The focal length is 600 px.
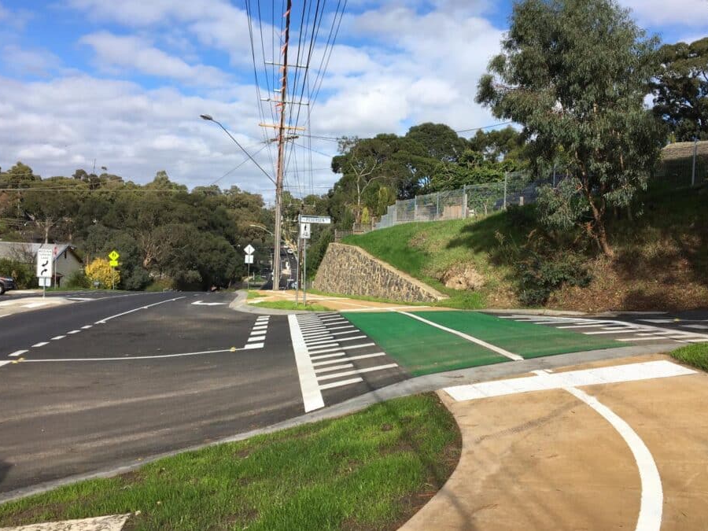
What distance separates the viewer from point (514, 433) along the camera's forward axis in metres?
5.81

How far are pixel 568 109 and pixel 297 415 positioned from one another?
51.8 feet

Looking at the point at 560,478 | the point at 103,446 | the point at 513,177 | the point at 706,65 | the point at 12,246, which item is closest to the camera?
the point at 560,478

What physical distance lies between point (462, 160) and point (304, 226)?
1695 inches

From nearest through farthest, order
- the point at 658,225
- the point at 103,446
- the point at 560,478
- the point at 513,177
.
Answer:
the point at 560,478 → the point at 103,446 → the point at 658,225 → the point at 513,177

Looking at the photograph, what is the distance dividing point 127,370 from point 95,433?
397 centimetres

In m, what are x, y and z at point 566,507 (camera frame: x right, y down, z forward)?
(1.48, 1.68, 4.13)

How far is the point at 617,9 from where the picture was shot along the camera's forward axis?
1890 centimetres

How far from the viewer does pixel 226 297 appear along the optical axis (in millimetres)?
32454

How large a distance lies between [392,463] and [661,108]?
1925 inches

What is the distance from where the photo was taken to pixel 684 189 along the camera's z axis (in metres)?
25.3

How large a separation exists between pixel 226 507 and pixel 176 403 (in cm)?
439

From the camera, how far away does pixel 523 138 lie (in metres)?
20.7

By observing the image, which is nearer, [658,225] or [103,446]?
[103,446]

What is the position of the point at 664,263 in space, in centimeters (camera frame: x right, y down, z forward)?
(1094, -6, 2081)

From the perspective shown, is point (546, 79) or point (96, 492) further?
point (546, 79)

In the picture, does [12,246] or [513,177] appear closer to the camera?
[513,177]

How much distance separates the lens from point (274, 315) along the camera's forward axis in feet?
69.6

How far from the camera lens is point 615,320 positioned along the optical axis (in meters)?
15.3

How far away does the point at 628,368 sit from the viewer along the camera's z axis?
323 inches

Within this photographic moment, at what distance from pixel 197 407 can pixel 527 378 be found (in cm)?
456

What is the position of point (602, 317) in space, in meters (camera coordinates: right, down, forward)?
(7.09, 1.48, 16.87)

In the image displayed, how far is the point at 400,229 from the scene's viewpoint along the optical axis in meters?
38.9
